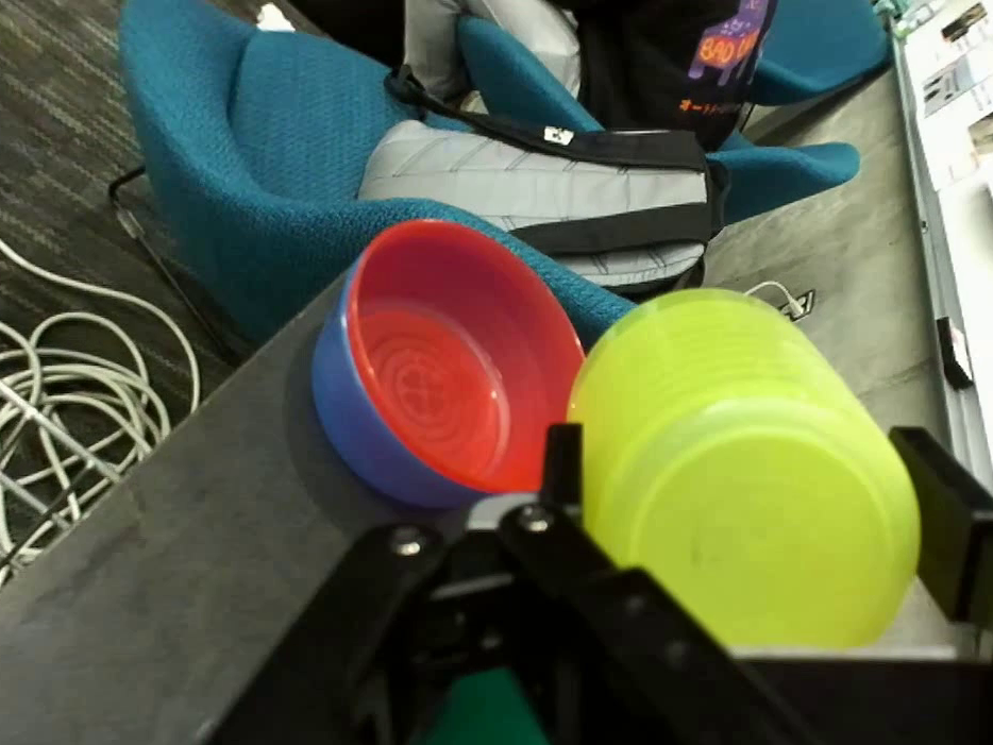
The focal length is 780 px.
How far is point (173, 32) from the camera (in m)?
0.784
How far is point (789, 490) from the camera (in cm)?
13.9
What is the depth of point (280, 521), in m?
0.278
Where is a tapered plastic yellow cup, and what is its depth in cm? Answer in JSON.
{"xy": [750, 497], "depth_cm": 13.9}
